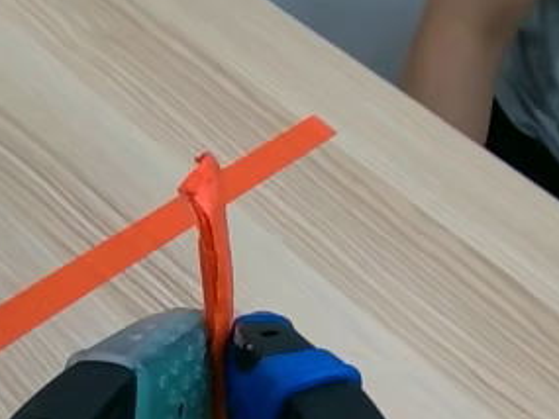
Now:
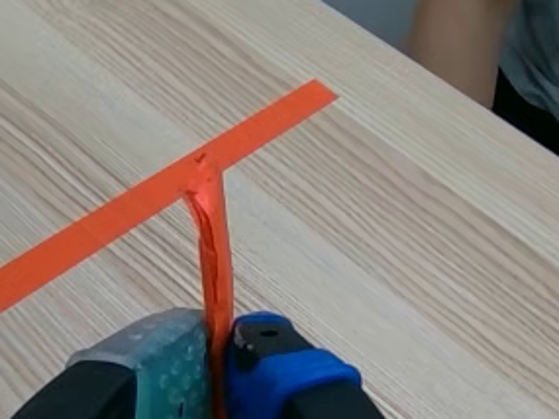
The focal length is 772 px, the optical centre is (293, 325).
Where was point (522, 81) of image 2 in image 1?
[517, 111]
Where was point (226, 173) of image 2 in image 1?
[227, 208]
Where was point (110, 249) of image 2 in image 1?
[113, 283]
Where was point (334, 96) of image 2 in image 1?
[332, 133]
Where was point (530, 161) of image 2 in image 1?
[522, 199]
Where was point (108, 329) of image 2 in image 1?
hidden
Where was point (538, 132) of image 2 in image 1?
[531, 161]
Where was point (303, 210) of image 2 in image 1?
[301, 246]
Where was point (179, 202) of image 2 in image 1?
[181, 233]
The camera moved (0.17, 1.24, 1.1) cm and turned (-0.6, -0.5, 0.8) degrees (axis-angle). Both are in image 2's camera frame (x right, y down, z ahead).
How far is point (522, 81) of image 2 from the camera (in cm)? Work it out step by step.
Same point in image 1: (517, 111)
Lens distortion: small
With the camera's turn undone = (517, 111) rotated by (0.6, 0.5, -0.8) degrees = (522, 99)
Disparity in y = 99 - 81 = 18 px
Pixels from centre = 99 - 325 = -226 px
Depth = (focal length · move down - pixels from centre · move ahead) / disparity = (772 · 1.24 - (-226) · 1.1) / 18 = (957.28 - (-248.6)) / 18 = 1205.88 / 18 = 67.0 cm
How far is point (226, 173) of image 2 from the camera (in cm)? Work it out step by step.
Same point in image 1: (227, 208)
Lens distortion: small
With the camera's turn undone = (227, 208) rotated by (0.6, 0.5, -0.8) degrees = (232, 201)
Disparity in y = 201 - 173 = 28 px
Pixels from centre = 201 - 325 = -124 px
Depth = (focal length · move down - pixels from centre · move ahead) / disparity = (772 · 1.24 - (-124) · 1.1) / 28 = (957.28 - (-136.4)) / 28 = 1093.68 / 28 = 39.1 cm
